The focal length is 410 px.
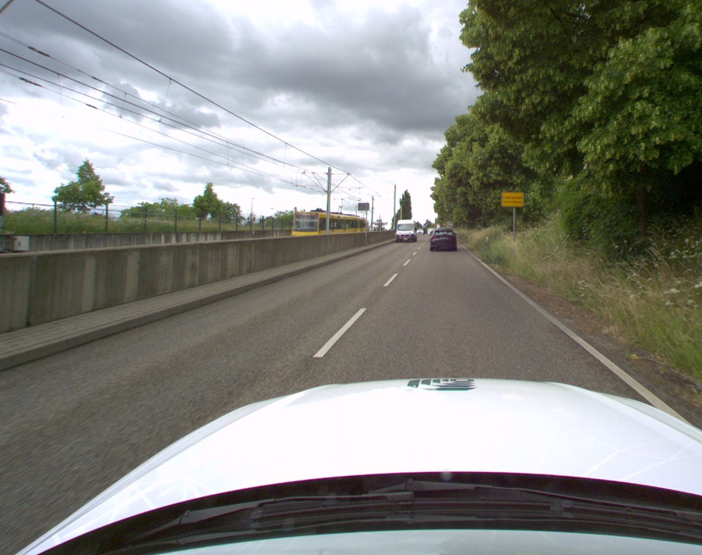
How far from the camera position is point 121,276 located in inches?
339

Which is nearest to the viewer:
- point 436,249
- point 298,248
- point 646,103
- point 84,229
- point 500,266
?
point 646,103

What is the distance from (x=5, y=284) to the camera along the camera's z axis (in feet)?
21.9

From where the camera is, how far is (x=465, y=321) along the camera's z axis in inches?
255

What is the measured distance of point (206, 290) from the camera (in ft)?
33.6

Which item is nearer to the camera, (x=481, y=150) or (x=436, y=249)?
(x=481, y=150)

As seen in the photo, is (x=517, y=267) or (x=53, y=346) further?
(x=517, y=267)

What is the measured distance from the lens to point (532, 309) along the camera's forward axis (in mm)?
7247

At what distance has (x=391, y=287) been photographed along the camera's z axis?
10645mm

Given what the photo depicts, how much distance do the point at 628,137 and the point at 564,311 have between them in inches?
125

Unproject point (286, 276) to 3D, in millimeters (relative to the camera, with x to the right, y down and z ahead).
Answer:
(-1891, -85, 13942)

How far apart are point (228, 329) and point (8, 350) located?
2.36 meters

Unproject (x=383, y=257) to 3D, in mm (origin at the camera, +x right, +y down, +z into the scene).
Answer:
(1853, -1064, 21575)

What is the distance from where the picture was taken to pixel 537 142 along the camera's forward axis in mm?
9628

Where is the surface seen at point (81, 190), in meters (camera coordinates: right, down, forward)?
(-17.09, -5.89, 30.50)

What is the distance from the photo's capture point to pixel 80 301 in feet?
25.8

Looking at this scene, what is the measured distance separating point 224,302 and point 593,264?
8647 mm

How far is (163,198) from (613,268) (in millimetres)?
70445

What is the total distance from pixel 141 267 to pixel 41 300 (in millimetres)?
2011

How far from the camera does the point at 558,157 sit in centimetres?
815

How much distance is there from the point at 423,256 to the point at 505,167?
270 inches

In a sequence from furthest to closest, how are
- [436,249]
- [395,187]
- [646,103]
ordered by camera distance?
[395,187] → [436,249] → [646,103]

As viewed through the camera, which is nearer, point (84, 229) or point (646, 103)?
point (646, 103)
